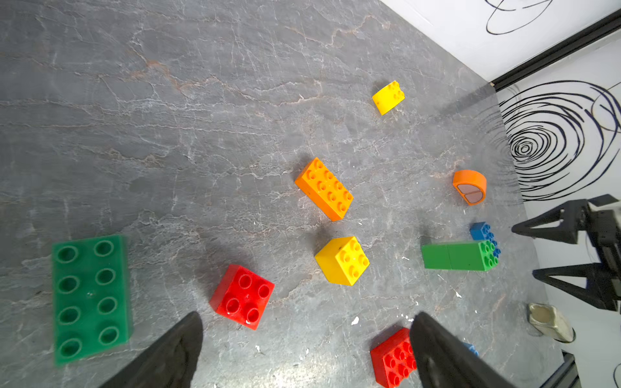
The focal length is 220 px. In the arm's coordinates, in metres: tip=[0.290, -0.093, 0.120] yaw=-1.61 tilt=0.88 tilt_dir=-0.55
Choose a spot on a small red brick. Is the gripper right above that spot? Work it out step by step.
Small red brick: pixel (242, 295)
Where the gripper would land: (257, 297)
Offset right in the image ≈ -0.010 m
Offset up in the image ≈ 0.002 m
Image right, in the arm's axes = (cos(yaw), sin(yaw)) = (cos(-1.61), sin(-1.61)) = (-0.039, -0.999)
Image up, in the arm's axes = (-sin(yaw), cos(yaw)) = (0.999, -0.039)
Move = offset right × image right + offset up × image up = -0.010 × (-0.039, -0.999) + 0.002 × (0.999, -0.039) = (0.002, 0.010) m
Target = tip + move = (0.290, -0.093) + (0.002, 0.010) = (0.292, -0.083) m
Distance to move = √(0.002² + 0.010²) = 0.010 m
Lined up (within 0.02 m)? 0.010 < 0.02, so yes
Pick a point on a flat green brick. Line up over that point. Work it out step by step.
Flat green brick: pixel (91, 299)
Where the gripper would land: (257, 297)
Offset right in the image ≈ -0.093 m
Offset up in the image ≈ 0.003 m
Image right, in the arm's axes = (cos(yaw), sin(yaw)) = (cos(-1.61), sin(-1.61)) = (-0.039, -0.999)
Image up, in the arm's axes = (-sin(yaw), cos(yaw)) = (0.999, -0.039)
Move = offset right × image right + offset up × image up = -0.093 × (-0.039, -0.999) + 0.003 × (0.999, -0.039) = (0.007, 0.093) m
Target = tip + move = (0.290, -0.093) + (0.007, 0.093) = (0.297, 0.000) m
Distance to move = √(0.007² + 0.093²) = 0.093 m
Lined up to begin with (within 0.02 m)? 0.093 ≥ 0.02, so no
